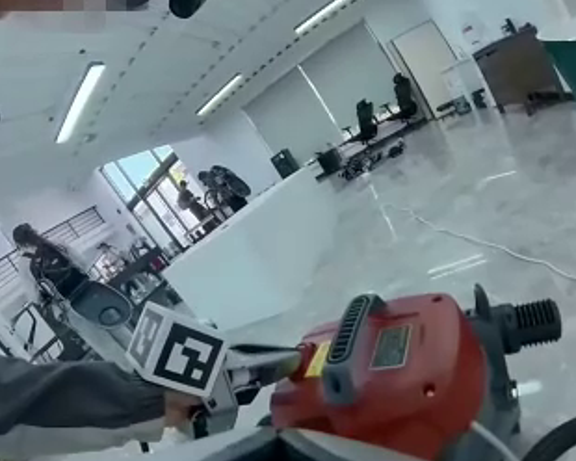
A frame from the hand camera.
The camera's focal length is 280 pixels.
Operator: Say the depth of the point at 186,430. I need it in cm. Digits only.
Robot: 25
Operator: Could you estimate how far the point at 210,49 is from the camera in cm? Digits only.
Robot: 417
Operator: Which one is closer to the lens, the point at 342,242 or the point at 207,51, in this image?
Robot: point at 342,242
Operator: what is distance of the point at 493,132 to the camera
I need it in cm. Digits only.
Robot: 238
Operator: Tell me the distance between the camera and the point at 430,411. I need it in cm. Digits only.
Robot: 19
